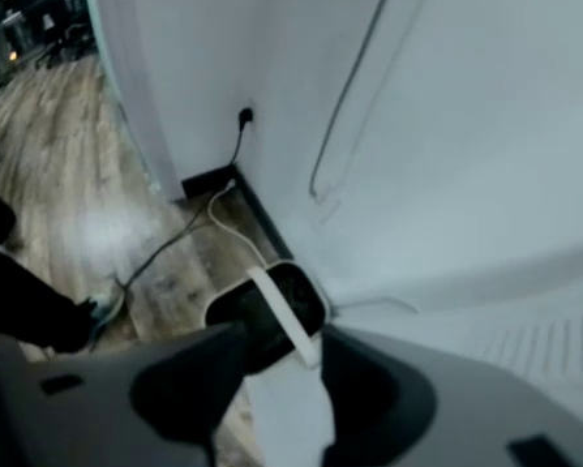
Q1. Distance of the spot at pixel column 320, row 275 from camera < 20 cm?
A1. no

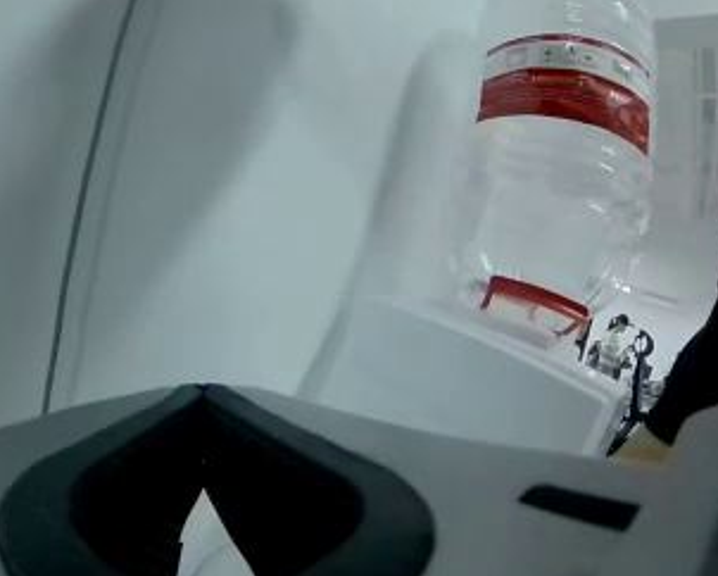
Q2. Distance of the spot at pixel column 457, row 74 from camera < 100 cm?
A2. yes

